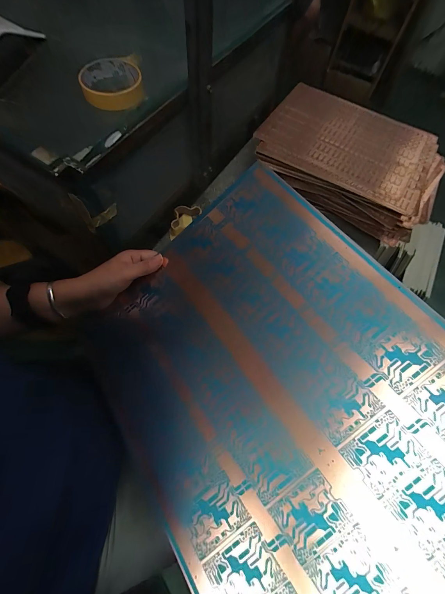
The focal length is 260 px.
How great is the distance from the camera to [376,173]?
53.3 centimetres

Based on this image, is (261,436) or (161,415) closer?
(261,436)

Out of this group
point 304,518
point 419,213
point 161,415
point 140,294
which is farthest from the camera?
point 419,213

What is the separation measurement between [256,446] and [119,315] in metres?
0.248

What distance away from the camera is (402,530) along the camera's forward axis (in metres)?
0.239

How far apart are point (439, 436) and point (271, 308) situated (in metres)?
0.205

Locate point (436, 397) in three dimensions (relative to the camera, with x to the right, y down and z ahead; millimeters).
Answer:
(214, 100, 262)

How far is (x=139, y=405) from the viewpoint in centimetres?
33.2

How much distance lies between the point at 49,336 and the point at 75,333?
3.2 centimetres

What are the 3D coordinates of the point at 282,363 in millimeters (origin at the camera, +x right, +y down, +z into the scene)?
(70, 78, 308)

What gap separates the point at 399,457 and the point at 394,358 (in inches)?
3.74

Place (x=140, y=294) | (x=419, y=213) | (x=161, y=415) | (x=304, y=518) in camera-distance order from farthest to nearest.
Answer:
(x=419, y=213) > (x=140, y=294) > (x=161, y=415) > (x=304, y=518)

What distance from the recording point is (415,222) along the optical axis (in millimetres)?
547

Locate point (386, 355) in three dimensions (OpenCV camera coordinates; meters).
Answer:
(0.176, 0.063, 0.281)

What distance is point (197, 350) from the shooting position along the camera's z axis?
338 millimetres

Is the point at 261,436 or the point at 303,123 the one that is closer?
the point at 261,436

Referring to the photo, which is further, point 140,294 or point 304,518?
point 140,294

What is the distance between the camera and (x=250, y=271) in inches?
13.49

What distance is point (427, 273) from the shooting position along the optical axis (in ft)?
2.836

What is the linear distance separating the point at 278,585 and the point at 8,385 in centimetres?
38.4

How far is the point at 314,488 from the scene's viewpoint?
0.268m

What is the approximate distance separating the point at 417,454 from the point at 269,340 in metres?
0.177

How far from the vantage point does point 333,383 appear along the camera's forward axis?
28.9cm
